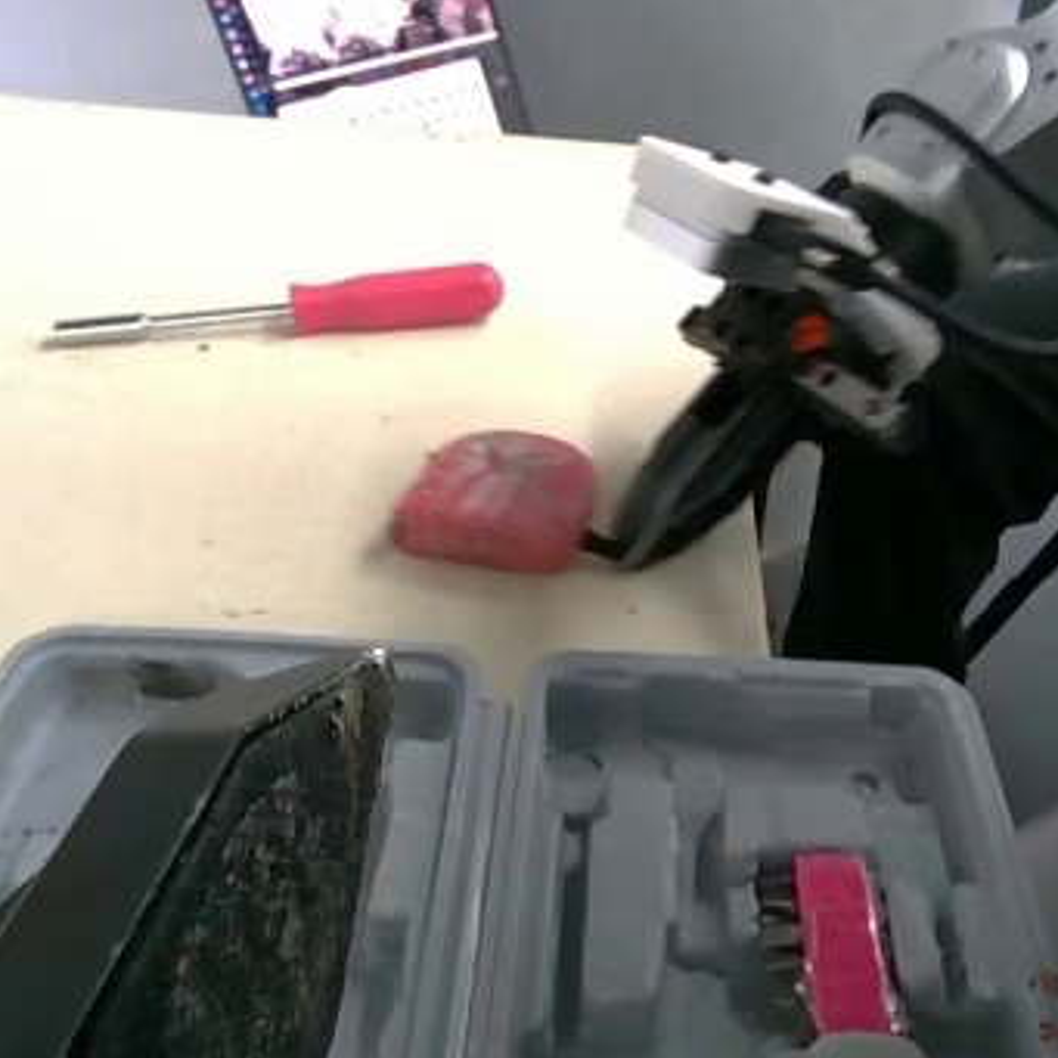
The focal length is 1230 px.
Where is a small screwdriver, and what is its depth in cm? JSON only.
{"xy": [454, 293], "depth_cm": 50.1}
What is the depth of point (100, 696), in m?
0.308
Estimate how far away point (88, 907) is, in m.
0.062
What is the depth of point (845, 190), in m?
0.376
